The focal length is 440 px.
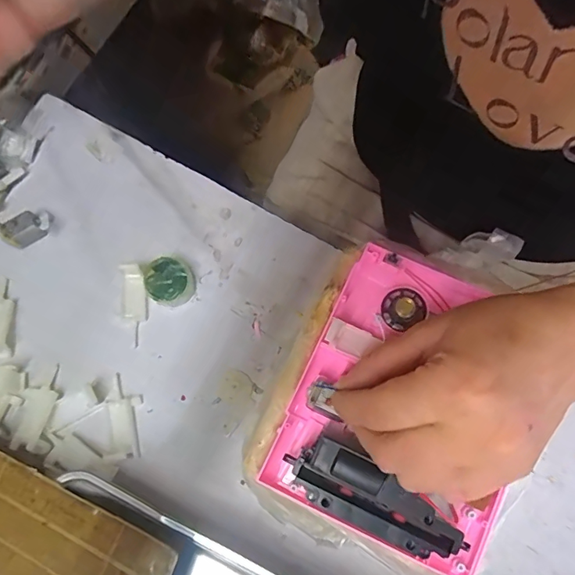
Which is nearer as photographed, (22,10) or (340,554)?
(340,554)

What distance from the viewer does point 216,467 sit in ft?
0.936

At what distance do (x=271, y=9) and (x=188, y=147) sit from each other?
282mm

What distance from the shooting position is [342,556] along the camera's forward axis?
0.862ft

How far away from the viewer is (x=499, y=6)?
203mm

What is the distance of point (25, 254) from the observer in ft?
1.120

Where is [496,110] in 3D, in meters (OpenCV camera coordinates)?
(0.113, -0.094, 0.250)

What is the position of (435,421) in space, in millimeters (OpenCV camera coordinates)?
(64, 58, 182)

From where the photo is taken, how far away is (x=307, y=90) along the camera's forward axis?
101.0 centimetres

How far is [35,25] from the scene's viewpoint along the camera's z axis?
313 millimetres

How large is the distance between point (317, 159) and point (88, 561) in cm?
35.7

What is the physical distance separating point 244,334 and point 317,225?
13.6cm

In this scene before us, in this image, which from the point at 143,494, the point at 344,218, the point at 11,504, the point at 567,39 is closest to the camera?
the point at 567,39

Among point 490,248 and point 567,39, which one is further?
point 490,248

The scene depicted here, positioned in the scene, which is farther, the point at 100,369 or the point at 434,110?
the point at 434,110

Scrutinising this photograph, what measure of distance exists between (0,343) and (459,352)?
0.301 meters

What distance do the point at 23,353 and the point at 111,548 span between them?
16.4 centimetres

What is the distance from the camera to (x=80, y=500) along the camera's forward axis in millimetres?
234

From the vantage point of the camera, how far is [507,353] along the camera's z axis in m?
0.182

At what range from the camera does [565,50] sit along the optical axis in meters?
0.199

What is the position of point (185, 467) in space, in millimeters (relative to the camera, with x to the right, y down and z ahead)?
(-69, 122, 285)

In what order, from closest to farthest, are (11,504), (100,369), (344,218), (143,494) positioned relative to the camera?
(11,504) → (143,494) → (100,369) → (344,218)

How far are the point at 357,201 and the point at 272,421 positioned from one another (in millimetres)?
218
